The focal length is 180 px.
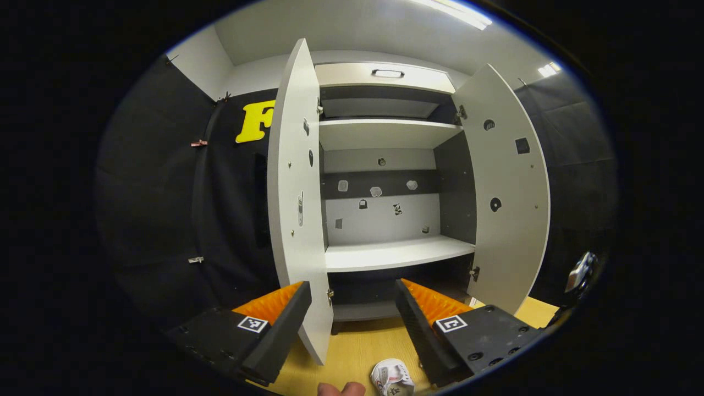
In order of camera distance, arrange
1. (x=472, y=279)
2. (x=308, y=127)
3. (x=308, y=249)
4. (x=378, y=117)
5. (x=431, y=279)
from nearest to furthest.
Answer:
1. (x=308, y=249)
2. (x=308, y=127)
3. (x=472, y=279)
4. (x=431, y=279)
5. (x=378, y=117)

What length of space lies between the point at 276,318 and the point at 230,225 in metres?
0.90

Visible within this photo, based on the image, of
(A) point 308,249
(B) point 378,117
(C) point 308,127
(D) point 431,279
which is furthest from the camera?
(B) point 378,117

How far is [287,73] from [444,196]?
0.71 meters

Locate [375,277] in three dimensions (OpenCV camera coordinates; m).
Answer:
(0.107, 0.383, 0.693)

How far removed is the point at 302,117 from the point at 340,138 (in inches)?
12.97

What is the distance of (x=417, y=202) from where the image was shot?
2.337 feet

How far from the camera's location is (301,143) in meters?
0.28

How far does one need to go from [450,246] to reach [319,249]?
435 millimetres

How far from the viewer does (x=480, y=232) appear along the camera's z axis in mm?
421

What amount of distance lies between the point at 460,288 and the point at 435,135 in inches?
25.42

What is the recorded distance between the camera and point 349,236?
0.72 m

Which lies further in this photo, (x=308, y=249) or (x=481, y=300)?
(x=481, y=300)

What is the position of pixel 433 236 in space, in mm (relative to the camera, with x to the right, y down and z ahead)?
(363, 182, 701)

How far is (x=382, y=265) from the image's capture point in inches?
17.38

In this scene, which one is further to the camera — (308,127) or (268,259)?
(268,259)

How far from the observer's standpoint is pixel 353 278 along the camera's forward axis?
27.39 inches

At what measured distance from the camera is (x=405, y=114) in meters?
0.69

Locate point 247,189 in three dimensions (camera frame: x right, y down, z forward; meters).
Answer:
(-0.534, -0.061, 0.796)

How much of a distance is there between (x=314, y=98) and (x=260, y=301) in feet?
1.61

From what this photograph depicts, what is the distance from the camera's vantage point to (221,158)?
2.540ft

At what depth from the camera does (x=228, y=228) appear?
75.6cm

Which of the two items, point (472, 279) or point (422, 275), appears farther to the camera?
point (422, 275)
